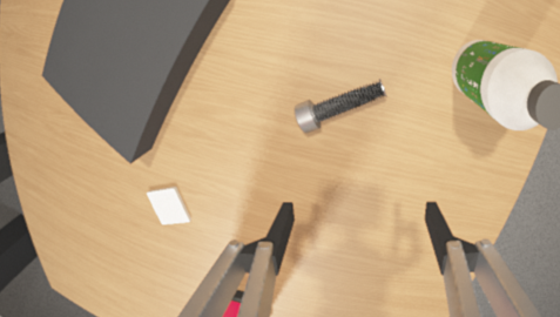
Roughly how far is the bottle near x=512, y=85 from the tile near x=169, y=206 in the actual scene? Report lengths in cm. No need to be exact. 41 cm
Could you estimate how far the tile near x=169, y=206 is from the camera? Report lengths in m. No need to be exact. 0.43 m
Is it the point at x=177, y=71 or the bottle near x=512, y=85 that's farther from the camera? The point at x=177, y=71
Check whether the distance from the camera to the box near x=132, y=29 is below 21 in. Yes
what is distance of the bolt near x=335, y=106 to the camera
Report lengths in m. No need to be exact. 0.30 m
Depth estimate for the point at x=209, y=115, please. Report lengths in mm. 367 mm
